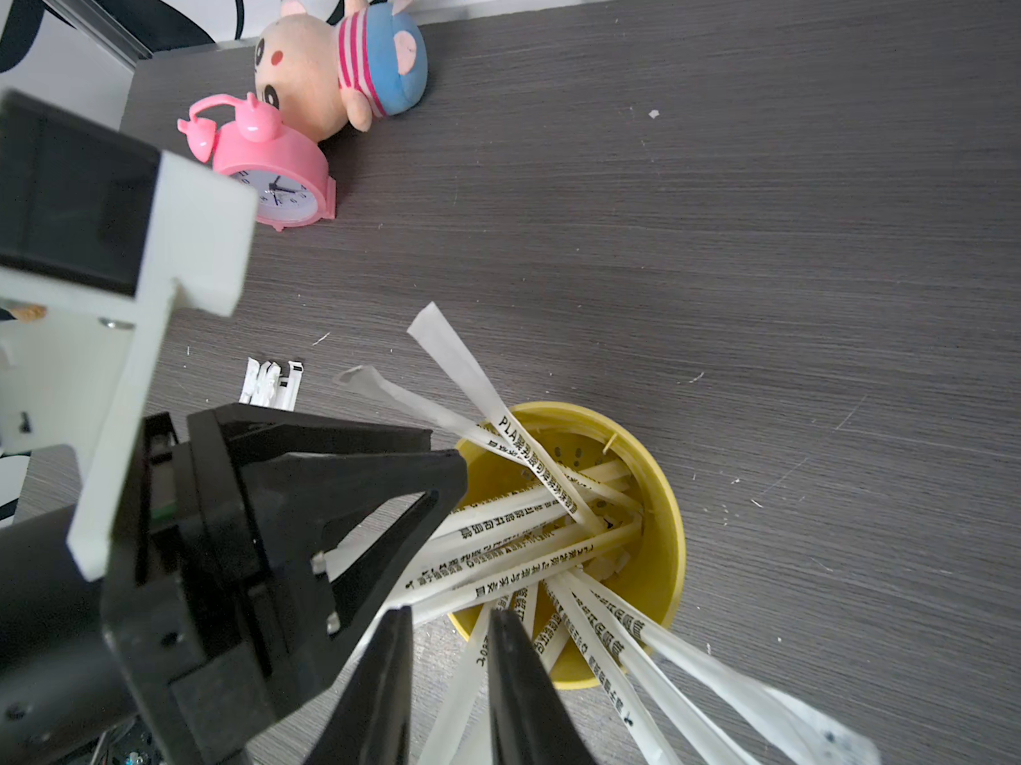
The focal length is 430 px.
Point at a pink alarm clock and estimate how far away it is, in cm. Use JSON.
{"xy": [268, 157], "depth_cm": 37.1}
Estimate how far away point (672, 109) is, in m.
0.35
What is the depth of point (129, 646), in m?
0.09
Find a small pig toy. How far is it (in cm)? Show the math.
Pixel: (341, 74)
Edge pixels: (255, 75), (426, 60)
Size in pixels = √((426 − 255)² + (75 − 60)²) = 172 px
Actual size ≈ 15.7 cm
Depth = focal length × actual size ÷ size in pixels = 430 × 15.7 ÷ 172 = 39.2 cm
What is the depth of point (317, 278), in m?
0.46
